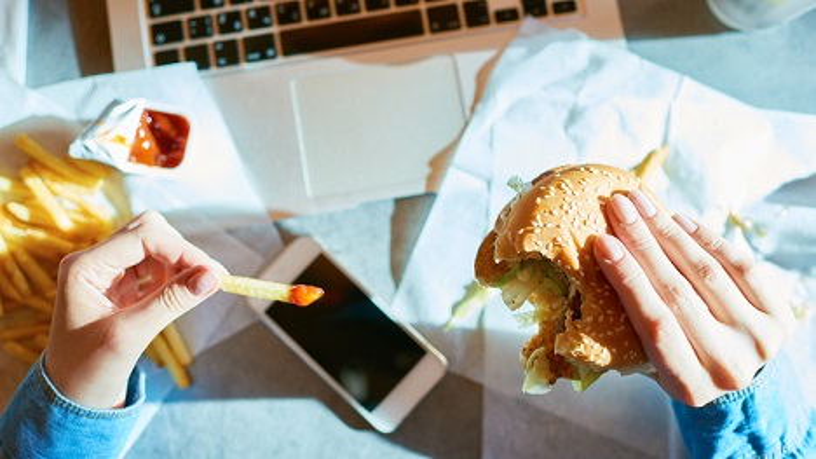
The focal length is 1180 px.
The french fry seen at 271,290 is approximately 0.9 cm in width.
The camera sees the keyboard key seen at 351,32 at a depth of 76.3 cm.
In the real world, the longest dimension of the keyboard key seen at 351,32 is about 9.1 cm.
